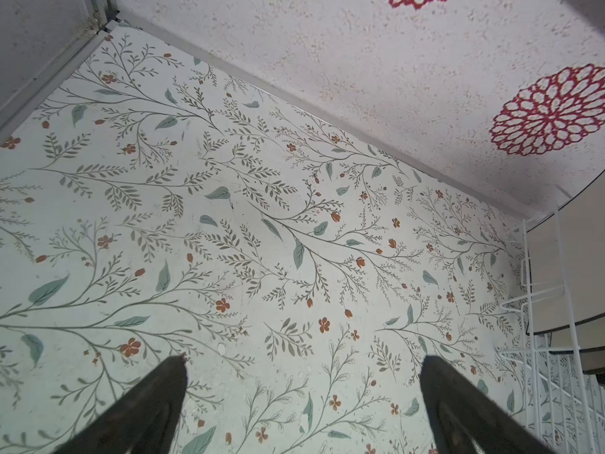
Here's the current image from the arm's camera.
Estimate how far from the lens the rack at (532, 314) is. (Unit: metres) approx. 0.413 metres
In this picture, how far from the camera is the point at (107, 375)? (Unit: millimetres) approx. 234 millimetres
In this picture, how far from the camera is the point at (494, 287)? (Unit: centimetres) approx. 46.6 centimetres
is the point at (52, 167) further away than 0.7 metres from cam no
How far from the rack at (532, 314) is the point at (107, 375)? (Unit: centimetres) approx. 58.1 centimetres
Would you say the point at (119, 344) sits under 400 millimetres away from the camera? yes
